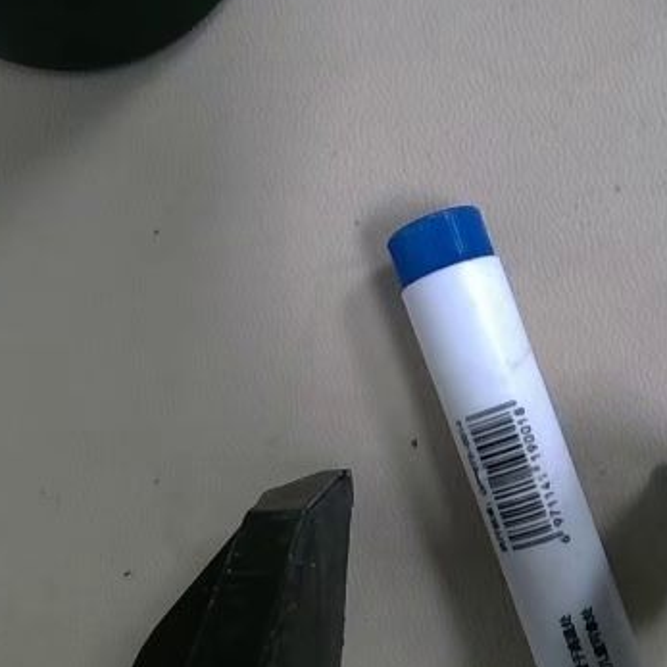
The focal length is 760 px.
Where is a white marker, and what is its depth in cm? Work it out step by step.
Position in the image: (506, 421)
Edge pixels: (495, 549), (591, 515)
Size in pixels = sqrt((591 - 495)^2 + (549 - 515)^2) = 102 px
Real size ≈ 1.3 cm
Depth = focal length * real size / size in pixels = 760 * 1.3 / 102 = 9.7 cm
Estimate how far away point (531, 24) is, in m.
0.11
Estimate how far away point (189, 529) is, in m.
0.11
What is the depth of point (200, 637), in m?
0.07
